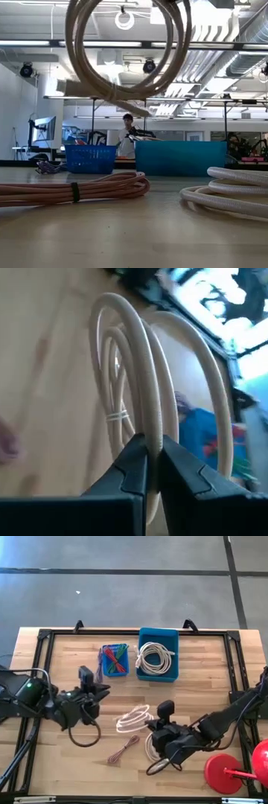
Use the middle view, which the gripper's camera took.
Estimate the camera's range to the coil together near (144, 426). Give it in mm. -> Roughly 91mm.
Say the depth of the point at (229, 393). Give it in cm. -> Roughly 67.1cm.
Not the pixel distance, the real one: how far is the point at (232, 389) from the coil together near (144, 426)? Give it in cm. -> Roughly 64.0cm.
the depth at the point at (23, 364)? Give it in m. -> Roughly 0.300m.
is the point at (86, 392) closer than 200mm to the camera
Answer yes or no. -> No.
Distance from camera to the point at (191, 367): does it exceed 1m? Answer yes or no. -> No.
